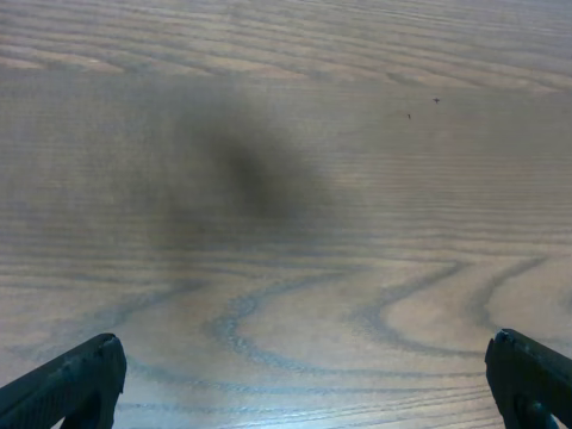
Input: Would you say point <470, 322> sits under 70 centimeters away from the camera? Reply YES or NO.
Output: YES
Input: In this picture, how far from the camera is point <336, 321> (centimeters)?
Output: 29.4 centimeters.
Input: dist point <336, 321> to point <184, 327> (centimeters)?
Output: I get 11.2 centimeters.
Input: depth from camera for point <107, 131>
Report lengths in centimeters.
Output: Its depth is about 31.5 centimeters.
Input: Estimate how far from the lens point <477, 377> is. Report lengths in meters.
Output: Maybe 0.296 meters.
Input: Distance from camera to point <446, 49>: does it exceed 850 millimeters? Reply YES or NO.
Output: NO
